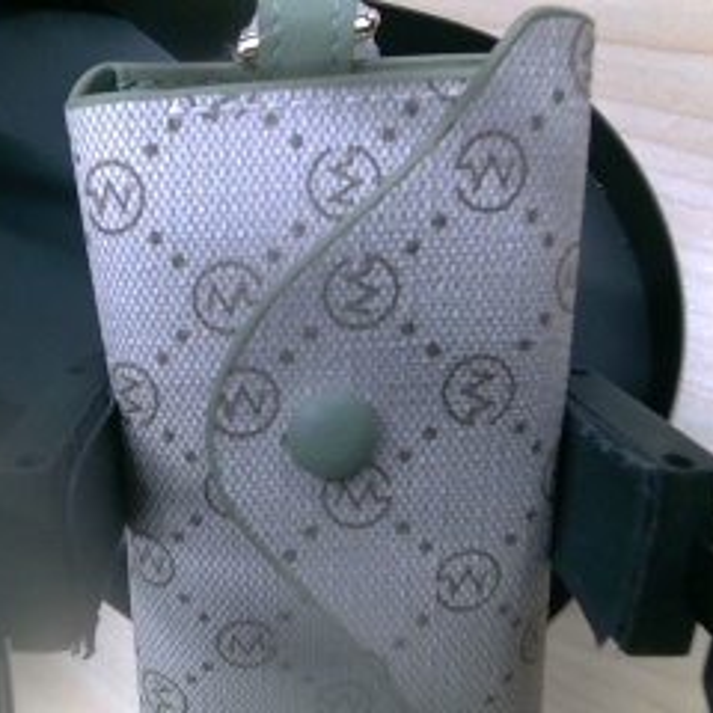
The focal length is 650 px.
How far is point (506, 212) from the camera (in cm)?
6.8
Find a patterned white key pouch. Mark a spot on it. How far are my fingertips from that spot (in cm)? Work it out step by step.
Where the fingertips would meet: at (314, 393), depth ~ 11.2 cm
Patterned white key pouch: at (331, 200), depth ~ 6.9 cm
Forward = object depth - fingertip depth = 6.9 - 11.2 = -4.3 cm
Right of the fingertips ~ -0.2 cm
Down from the fingertips ~ -2.3 cm
Distance = sqrt(forward**2 + right**2 + down**2) = sqrt((-4.3)**2 + (-0.2)**2 + (-2.3)**2) = 4.9 cm
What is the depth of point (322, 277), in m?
0.071
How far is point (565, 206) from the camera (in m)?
0.070
